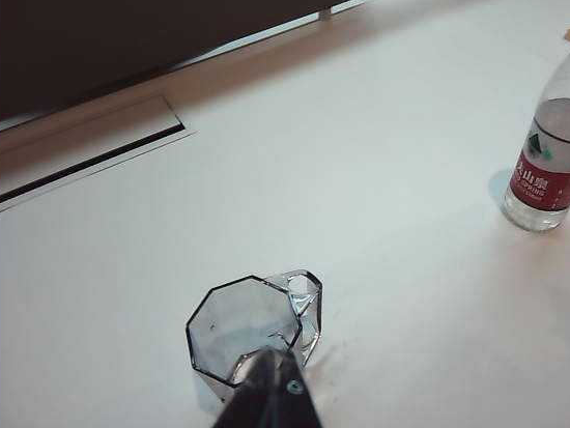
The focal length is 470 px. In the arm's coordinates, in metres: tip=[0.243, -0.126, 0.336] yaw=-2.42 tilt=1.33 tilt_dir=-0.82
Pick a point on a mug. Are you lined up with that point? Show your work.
Mug: pixel (249, 329)
Spot straight below the gripper: below the picture
Error right in the picture ~ -0.076 m
Error up in the picture ~ 0.160 m
Picture right, in the arm's axes = (cos(yaw), sin(yaw)) = (cos(-2.42), sin(-2.42)) = (-0.751, -0.661)
Picture up, in the arm's axes = (-sin(yaw), cos(yaw)) = (0.661, -0.751)
Move = error right * picture right + error up * picture up = -0.076 * (-0.751, -0.661) + 0.160 * (0.661, -0.751) = (0.163, -0.070) m
Target = tip + move = (0.243, -0.126) + (0.163, -0.070) = (0.406, -0.196) m
Length of the move = sqrt(0.163**2 + (-0.070)**2) = 0.177 m
Lined up (within 0.02 m)? 0.177 >= 0.02, so no
